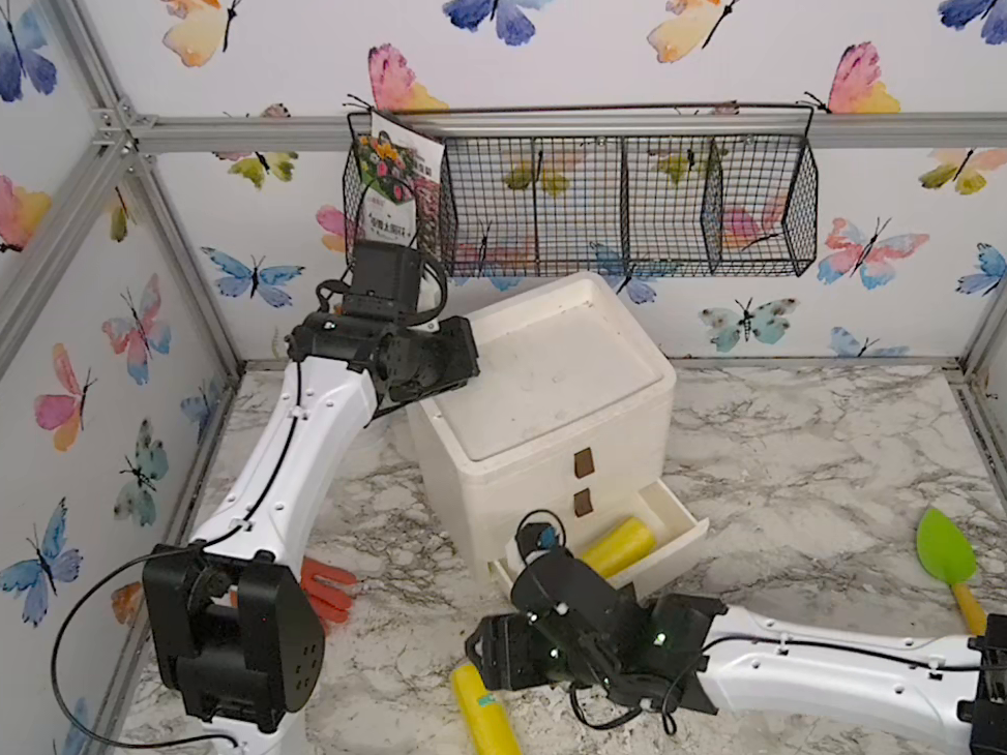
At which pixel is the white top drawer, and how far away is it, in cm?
(582, 458), 85.5 cm
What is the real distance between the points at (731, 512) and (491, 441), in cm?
40.0
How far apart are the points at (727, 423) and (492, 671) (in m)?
0.592
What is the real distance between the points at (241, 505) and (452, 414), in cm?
34.3
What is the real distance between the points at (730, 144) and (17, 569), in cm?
92.2
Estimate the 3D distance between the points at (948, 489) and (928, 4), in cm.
60.9
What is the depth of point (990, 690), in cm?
48.6
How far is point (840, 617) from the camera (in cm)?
96.2
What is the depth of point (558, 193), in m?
1.000
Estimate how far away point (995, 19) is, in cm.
87.6
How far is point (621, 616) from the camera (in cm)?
61.6
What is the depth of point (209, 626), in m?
0.529
